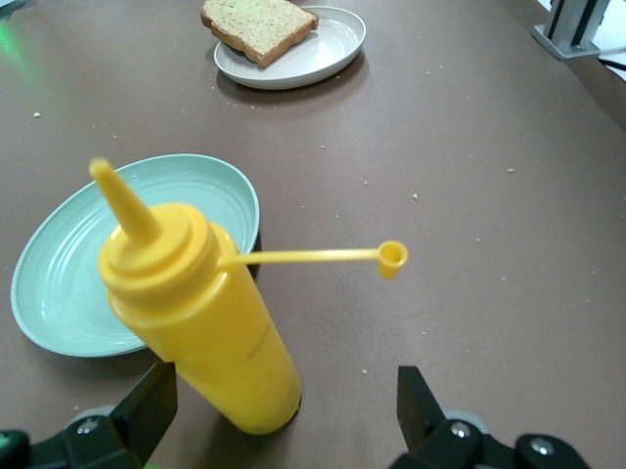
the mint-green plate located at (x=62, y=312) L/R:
left
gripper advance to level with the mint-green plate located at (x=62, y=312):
11.3 cm
